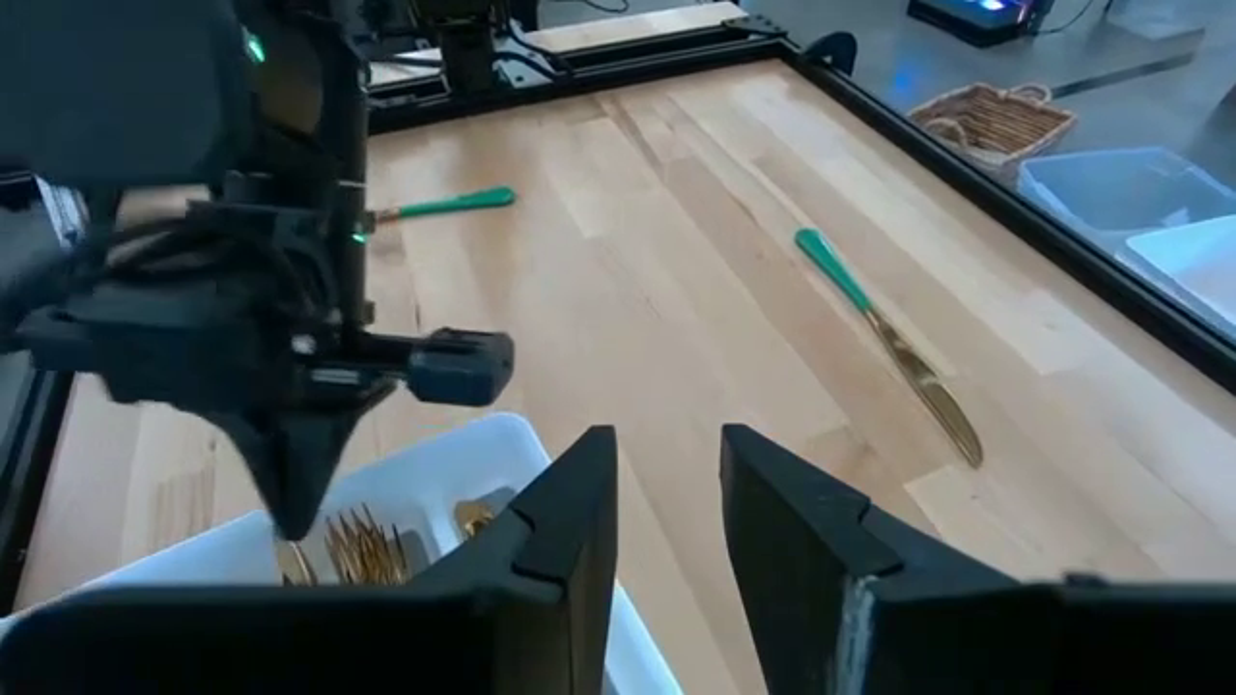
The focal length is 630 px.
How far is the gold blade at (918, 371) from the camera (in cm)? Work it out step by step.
Real size ≈ 12.8 cm
Endpoints: (873, 310), (982, 458)
Size in pixels = √((982 - 873)² + (458 - 310)²) = 184 px
Depth = focal length × real size / size in pixels = 630 × 12.8 / 184 = 43.8 cm
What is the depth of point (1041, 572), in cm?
32.9
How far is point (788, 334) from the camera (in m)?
0.449
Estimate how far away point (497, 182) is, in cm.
59.3
